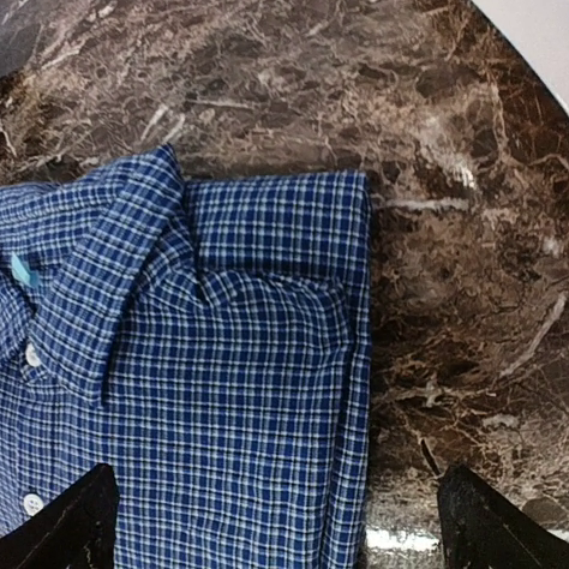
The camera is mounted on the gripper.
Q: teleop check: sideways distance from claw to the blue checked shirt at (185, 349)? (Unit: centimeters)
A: left by 3.6
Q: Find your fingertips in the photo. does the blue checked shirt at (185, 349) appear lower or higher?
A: higher
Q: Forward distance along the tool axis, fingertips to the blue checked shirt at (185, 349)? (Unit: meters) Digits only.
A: 0.067
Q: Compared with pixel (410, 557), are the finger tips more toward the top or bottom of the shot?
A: top
